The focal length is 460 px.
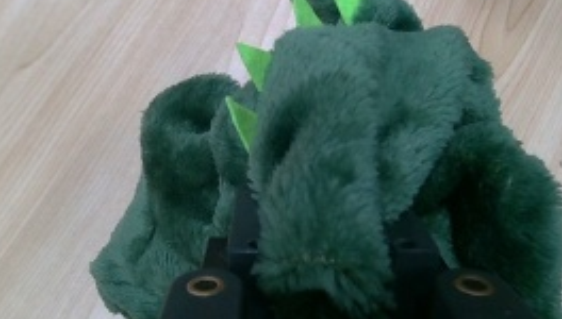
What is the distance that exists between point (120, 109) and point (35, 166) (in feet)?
0.172

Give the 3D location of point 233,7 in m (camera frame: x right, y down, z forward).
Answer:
(-0.026, -0.083, 0.258)

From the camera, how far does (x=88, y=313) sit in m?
0.216

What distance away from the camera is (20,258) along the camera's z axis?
0.728ft

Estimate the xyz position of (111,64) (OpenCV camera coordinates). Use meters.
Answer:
(-0.091, -0.051, 0.248)

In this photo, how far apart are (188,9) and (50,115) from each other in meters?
0.094

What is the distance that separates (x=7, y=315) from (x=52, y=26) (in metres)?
0.154

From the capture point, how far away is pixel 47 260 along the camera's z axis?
0.728ft

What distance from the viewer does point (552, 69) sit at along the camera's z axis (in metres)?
0.251

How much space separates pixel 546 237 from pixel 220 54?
19.6 cm

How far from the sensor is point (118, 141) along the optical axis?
238mm

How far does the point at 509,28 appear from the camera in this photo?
256mm

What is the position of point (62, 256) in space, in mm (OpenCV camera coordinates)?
(-108, 48, 223)

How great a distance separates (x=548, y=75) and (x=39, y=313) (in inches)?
11.27

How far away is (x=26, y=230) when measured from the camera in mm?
225

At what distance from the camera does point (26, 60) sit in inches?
9.74

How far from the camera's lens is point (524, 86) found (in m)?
0.248

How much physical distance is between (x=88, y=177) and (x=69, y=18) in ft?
0.299
